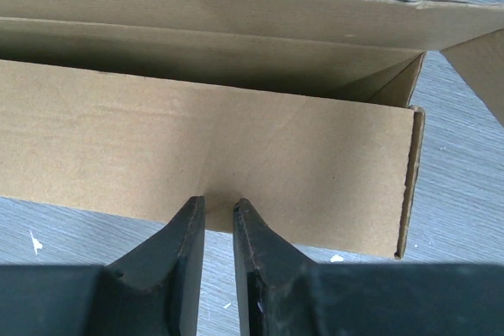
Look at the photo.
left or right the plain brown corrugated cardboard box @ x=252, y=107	Right
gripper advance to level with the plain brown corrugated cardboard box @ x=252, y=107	3.0 centimetres
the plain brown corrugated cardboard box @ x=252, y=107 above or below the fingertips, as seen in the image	Above
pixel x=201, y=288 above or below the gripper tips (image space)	Below
